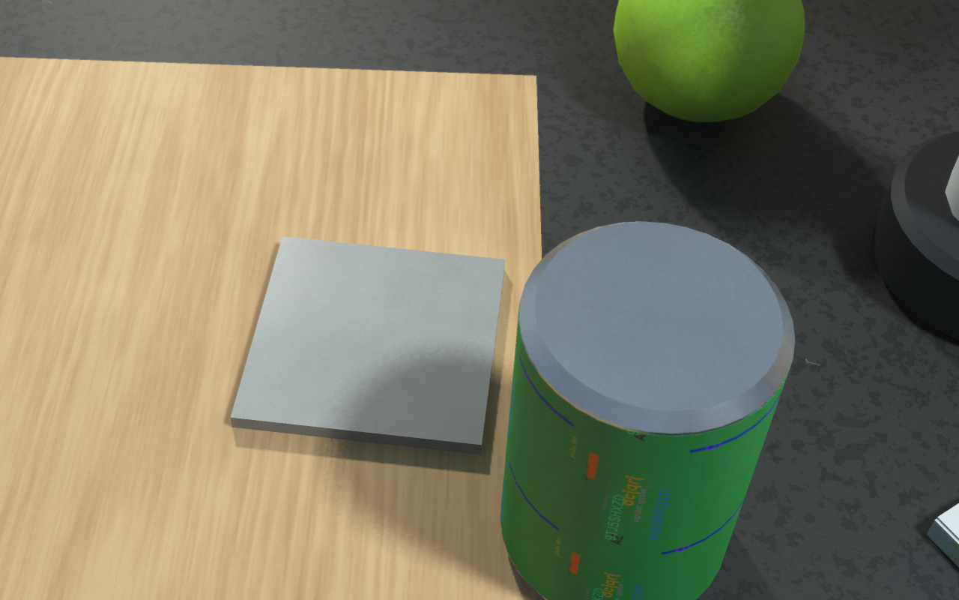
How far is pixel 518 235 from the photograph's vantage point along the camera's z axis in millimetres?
516

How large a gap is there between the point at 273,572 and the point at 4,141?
237mm

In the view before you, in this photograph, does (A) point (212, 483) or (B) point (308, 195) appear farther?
(B) point (308, 195)

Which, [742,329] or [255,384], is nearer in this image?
[742,329]

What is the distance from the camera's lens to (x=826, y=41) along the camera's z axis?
60.5 centimetres

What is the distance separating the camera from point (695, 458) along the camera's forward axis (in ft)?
1.102

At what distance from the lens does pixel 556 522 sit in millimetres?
373

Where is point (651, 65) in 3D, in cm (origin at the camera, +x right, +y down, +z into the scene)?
(7.0, -9.5, 52.8)

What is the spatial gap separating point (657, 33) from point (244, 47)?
0.620ft

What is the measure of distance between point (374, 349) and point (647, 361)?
0.155 meters

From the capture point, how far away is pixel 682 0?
0.514 metres

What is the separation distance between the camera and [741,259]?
0.360 metres

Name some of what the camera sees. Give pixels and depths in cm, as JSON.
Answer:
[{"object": "can", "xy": [637, 410], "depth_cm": 32.6}]

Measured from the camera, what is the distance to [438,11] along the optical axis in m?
0.610

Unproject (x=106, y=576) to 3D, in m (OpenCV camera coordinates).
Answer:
(-0.118, 0.087, 0.412)

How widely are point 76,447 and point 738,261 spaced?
232 millimetres

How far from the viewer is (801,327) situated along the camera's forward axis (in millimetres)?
490

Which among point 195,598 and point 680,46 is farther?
point 680,46
